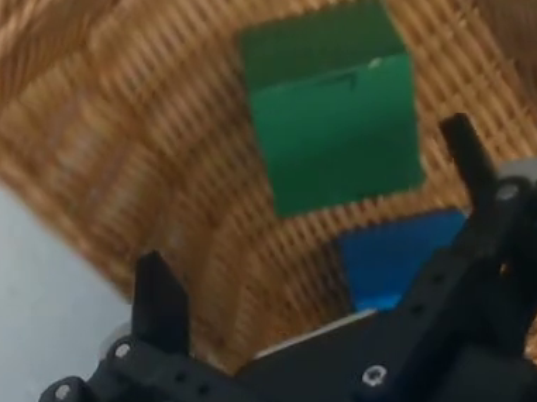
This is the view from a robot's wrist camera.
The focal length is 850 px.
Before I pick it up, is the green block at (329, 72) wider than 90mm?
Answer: no
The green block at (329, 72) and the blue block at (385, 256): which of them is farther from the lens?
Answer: I think the blue block.
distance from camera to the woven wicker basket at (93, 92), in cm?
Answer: Maybe 33.4cm.
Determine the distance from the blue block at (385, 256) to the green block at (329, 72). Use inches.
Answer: Close to 3.7in.
